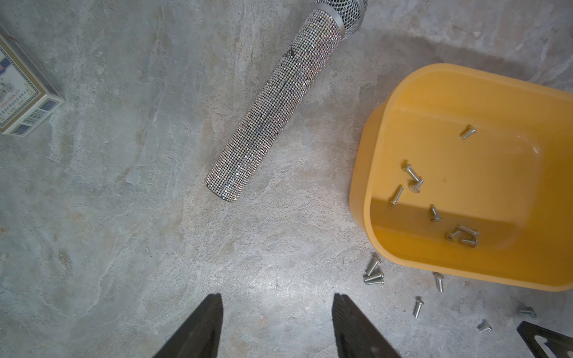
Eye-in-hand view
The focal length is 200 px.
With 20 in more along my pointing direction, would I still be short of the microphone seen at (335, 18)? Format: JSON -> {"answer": false}
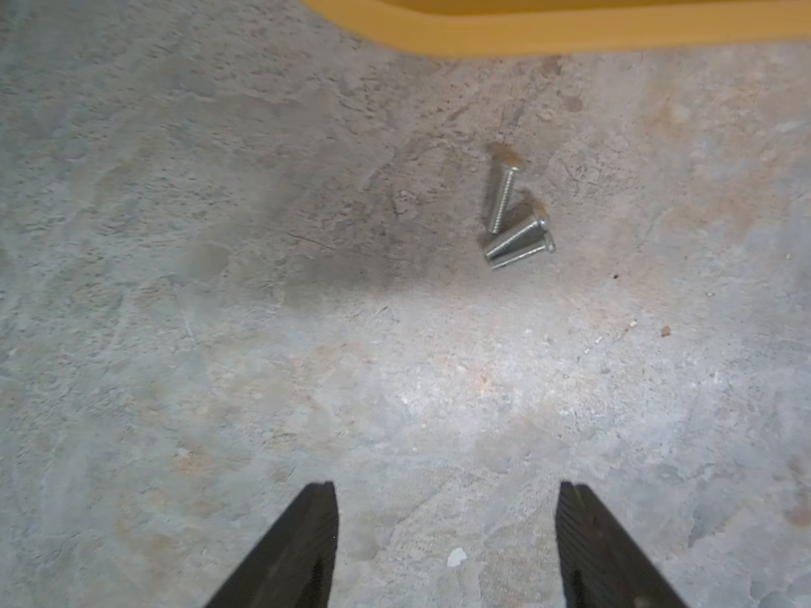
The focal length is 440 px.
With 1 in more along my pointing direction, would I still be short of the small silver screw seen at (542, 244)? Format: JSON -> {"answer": true}
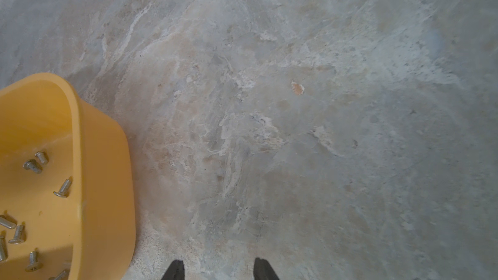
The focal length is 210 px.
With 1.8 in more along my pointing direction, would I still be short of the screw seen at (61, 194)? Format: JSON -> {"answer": true}
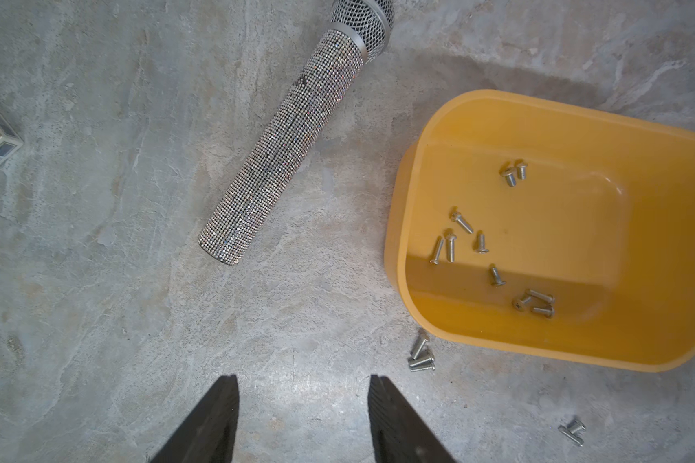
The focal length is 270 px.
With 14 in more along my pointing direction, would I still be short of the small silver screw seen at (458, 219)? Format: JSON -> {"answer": false}
